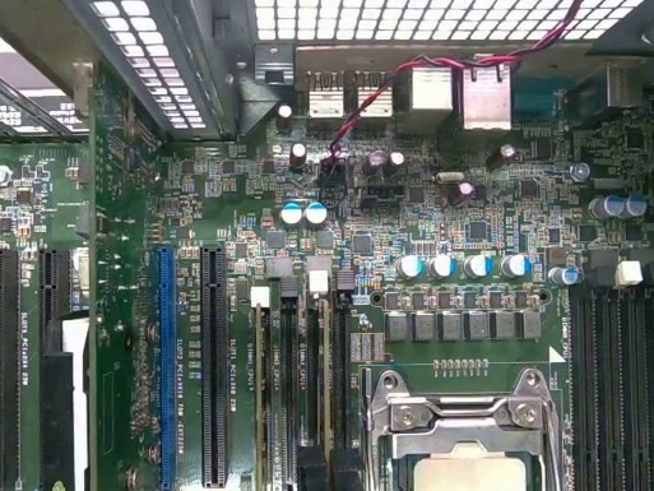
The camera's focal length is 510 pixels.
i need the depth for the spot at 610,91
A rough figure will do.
Depth: 7 inches.

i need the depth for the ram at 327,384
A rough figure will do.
Depth: 7 inches.

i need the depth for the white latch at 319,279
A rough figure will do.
Depth: 7 inches.

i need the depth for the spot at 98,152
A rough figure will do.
Depth: 5 inches.

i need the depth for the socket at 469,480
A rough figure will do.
Depth: 7 inches.

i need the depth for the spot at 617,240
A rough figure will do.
Depth: 8 inches.

